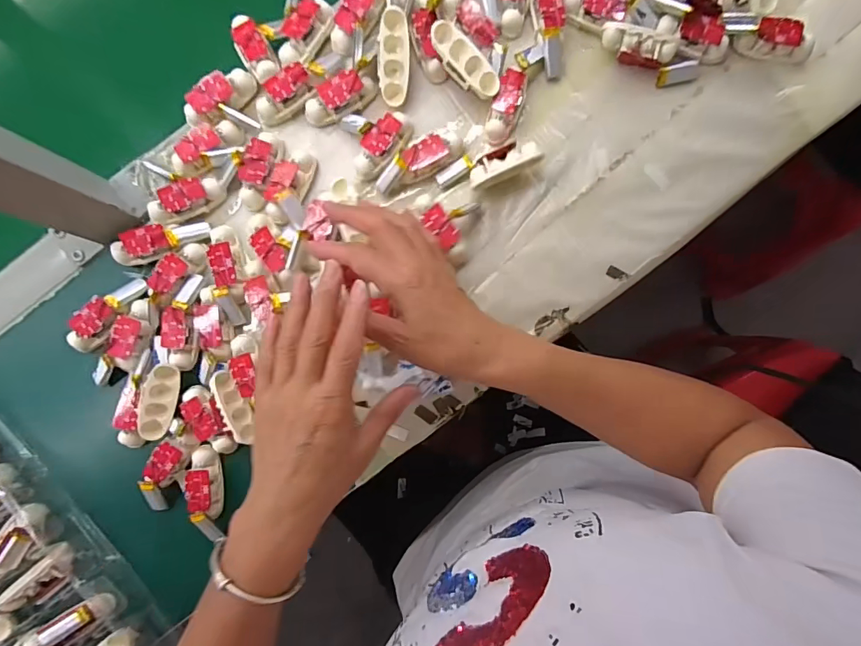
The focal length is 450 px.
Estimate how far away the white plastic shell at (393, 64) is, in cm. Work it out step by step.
Edges: (393, 5), (393, 110)
Real size ≈ 8.7 cm
Size in the image = 110 − 5 = 105 px
Distance = focal length × real size ÷ size in the image = 450 × 8.7 ÷ 105 = 37.3 cm
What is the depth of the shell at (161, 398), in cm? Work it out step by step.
Edges: (165, 364), (150, 442)
Real size ≈ 6.7 cm
Size in the image = √((165 − 150)² + (442 − 364)²) = 79 px
Distance = focal length × real size ÷ size in the image = 450 × 6.7 ÷ 79 = 38.2 cm
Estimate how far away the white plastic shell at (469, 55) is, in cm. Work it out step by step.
Edges: (431, 27), (496, 95)
Real size ≈ 7.6 cm
Size in the image = √((496 − 431)² + (95 − 27)²) = 94 px
Distance = focal length × real size ÷ size in the image = 450 × 7.6 ÷ 94 = 36.4 cm
